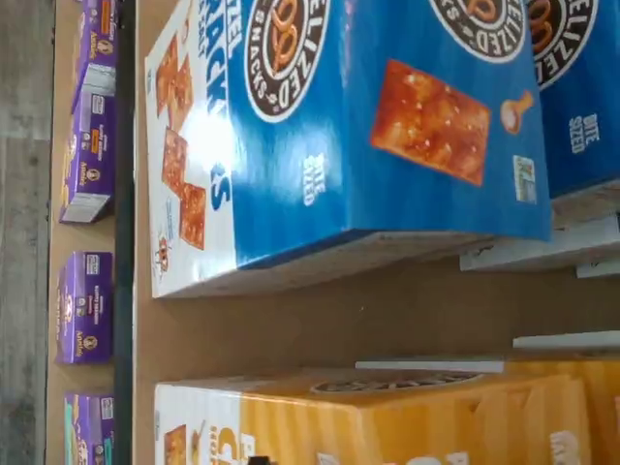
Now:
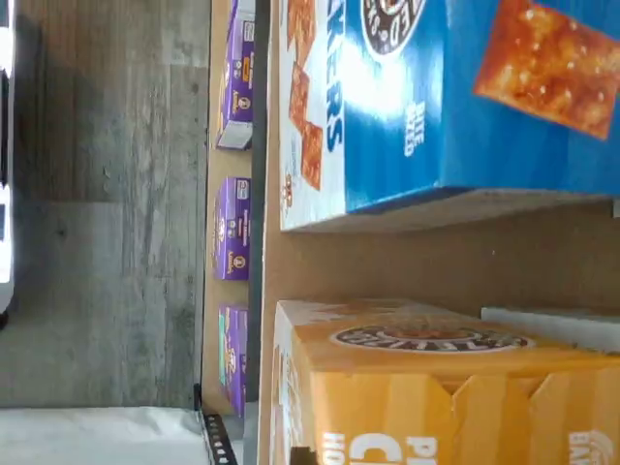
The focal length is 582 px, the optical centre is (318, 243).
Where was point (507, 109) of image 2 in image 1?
[399, 160]
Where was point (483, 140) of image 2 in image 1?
[382, 187]
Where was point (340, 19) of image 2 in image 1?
[222, 86]
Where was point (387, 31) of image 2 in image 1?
[275, 94]
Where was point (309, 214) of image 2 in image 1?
[191, 275]
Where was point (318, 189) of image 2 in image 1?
[201, 248]
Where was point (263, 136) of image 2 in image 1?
[129, 201]
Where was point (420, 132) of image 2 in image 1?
[321, 182]
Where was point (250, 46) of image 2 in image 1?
[99, 119]
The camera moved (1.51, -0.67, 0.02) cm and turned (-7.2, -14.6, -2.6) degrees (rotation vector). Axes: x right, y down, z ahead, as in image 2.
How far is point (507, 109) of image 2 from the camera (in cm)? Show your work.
Same point in image 1: (399, 160)
Lens distortion: small
Corrected for the turn = (399, 160) rotated by (7.2, 14.6, 2.6) degrees = (570, 82)
Disparity in x = 570 - 507 = 63 px
Pixels from centre = 570 - 318 = 252 px
Depth = (focal length * move right - pixels from centre * move ahead) / disparity = (582 * 1.51 - 252 * 0.02) / 63 = (878.82 - 5.04) / 63 = 873.78 / 63 = 13.9 cm
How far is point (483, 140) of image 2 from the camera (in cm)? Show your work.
Same point in image 1: (382, 187)
Lens distortion: small
Corrected for the turn = (382, 187) rotated by (7.2, 14.6, 2.6) degrees = (548, 112)
Disparity in x = 548 - 483 = 65 px
Pixels from centre = 548 - 318 = 230 px
Depth = (focal length * move right - pixels from centre * move ahead) / disparity = (582 * 1.51 - 230 * 0.02) / 65 = (878.82 - 4.6) / 65 = 874.22 / 65 = 13.4 cm
